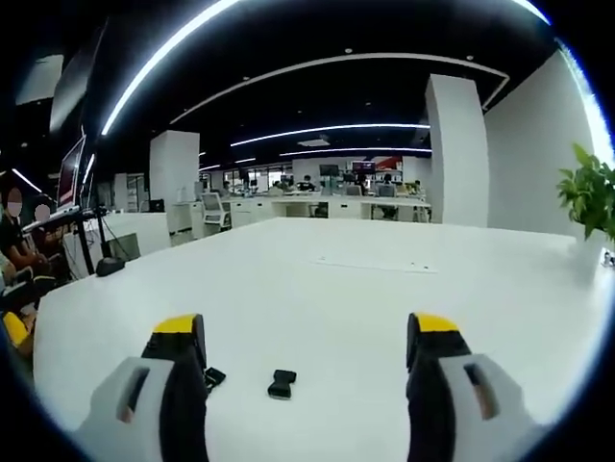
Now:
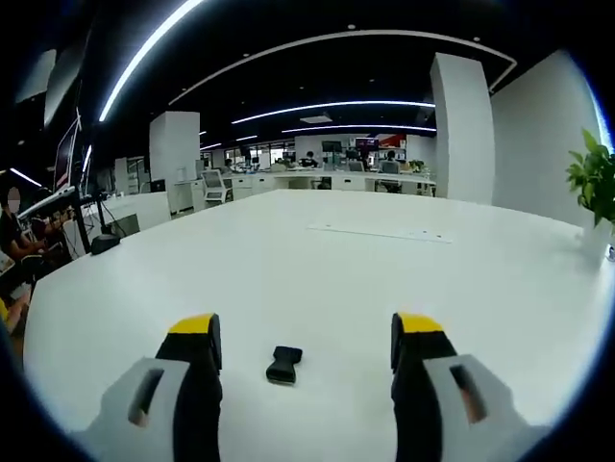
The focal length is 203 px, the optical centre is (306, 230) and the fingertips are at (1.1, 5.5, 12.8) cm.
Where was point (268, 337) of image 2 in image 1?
[267, 361]
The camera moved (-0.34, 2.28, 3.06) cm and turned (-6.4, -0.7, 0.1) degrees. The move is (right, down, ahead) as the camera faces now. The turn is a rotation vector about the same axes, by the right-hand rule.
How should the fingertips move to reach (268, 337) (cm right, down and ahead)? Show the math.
Match in image 1: (267, 361)
Lens distortion: too large to triangulate
Depth by eye ~ 14.7 cm
Right of the camera ~ -3.1 cm
Down from the camera ~ 8.8 cm
Offset = (right, down, depth) - fingertips = (-3.1, 8.8, 14.7) - (1.1, 5.5, 12.8) = (-4.2, 3.3, 1.9) cm
Between the fingers? no
